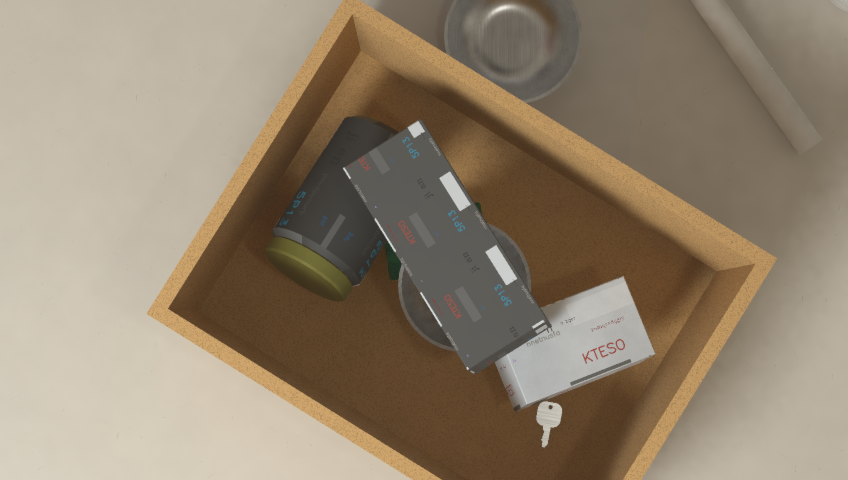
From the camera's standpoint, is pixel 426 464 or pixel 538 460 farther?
pixel 538 460

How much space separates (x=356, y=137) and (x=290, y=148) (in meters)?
0.06

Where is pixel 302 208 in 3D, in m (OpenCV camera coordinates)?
(-0.102, -0.027, 1.740)

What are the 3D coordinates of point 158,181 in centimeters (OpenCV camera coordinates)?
(-23.8, -5.3, 185.3)

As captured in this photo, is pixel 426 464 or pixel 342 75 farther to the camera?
pixel 342 75

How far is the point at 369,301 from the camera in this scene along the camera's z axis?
184.5 cm

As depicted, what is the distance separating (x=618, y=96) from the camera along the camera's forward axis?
1856mm

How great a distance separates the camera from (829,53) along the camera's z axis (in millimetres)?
1858

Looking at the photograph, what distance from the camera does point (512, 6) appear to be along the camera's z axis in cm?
185.5

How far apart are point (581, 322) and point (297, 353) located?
0.28 m

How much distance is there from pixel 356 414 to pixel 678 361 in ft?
0.92

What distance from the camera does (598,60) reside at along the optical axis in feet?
6.09

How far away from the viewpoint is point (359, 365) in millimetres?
1843

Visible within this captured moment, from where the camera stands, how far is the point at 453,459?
6.035ft

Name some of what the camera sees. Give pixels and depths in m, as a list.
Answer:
- key (548, 418): 1.838 m
- bowl (516, 42): 1.854 m

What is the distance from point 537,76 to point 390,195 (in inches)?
10.09

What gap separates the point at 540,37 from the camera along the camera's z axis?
6.084ft
